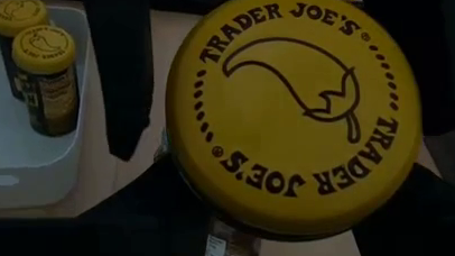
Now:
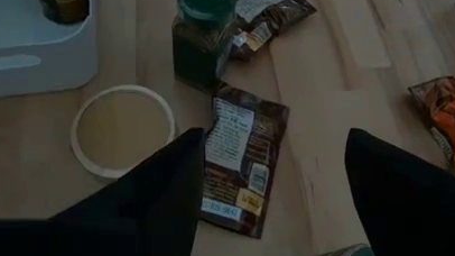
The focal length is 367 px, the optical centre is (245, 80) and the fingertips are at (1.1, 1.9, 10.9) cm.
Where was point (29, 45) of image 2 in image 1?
[11, 167]
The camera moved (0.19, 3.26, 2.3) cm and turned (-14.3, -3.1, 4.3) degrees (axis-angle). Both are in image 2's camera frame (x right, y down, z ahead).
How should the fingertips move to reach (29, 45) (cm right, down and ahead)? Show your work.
Same point in image 1: (11, 167)
Lens distortion: small
Without the rotation = (11, 167) rotated by (14.3, 3.1, -4.3) degrees = (48, 88)
Shift in y = 88 − 45 = 43 px
Pixels from centre = 88 − 80 = 8 px
Depth = (focal length × move down − pixels from centre × move ahead) / shift = (367 × 3.26 − 8 × 2.3) / 43 = (1196.42 − 18.4) / 43 = 1178.02 / 43 = 27.4 cm
Right of the camera ≈ -16.3 cm
Down from the camera ≈ -2.6 cm
Offset = (right, down, depth) − fingertips = (-16.3, -2.6, 27.4) − (1.1, 1.9, 10.9) = (-17.4, -4.5, 16.5) cm
Between the fingers? no
